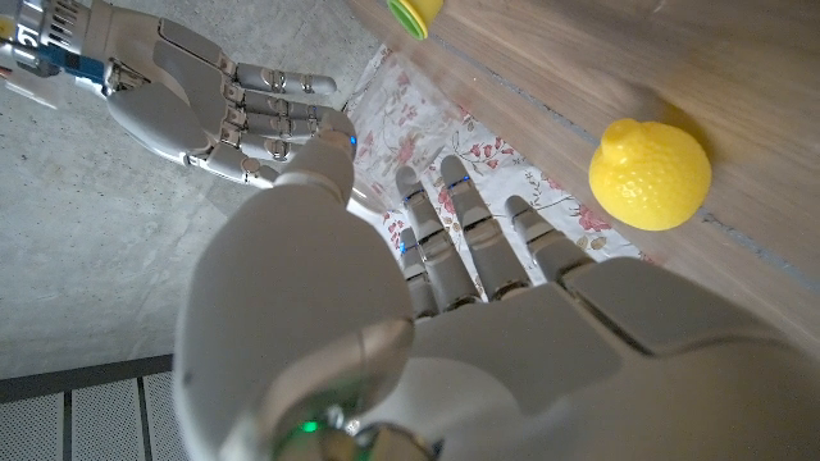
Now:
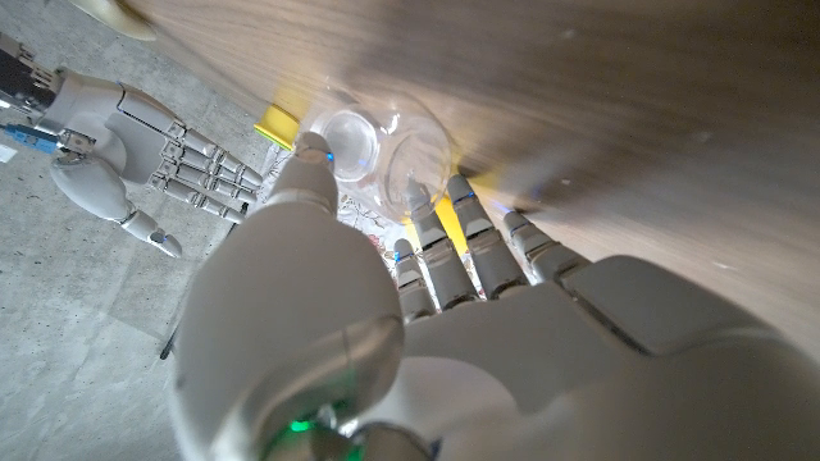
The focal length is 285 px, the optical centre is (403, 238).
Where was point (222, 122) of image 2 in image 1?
[328, 21]
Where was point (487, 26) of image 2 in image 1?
out of view
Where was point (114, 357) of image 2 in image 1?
[207, 237]
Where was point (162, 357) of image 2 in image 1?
hidden
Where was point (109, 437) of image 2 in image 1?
hidden
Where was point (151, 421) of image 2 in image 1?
hidden
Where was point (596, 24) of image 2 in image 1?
out of view
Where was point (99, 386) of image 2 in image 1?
[194, 257]
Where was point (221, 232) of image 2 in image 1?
hidden
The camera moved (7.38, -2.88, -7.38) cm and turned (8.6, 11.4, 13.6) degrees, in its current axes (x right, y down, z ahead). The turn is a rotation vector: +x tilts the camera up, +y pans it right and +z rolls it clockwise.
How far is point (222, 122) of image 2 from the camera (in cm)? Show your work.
Match in image 1: (328, 21)
Lens distortion: small, but non-square pixels can throw off triangulation
Depth ≈ 87.8 cm
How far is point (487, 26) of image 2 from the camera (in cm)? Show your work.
Match in image 1: out of view, so can't triangulate
Depth ≈ 6.3 cm
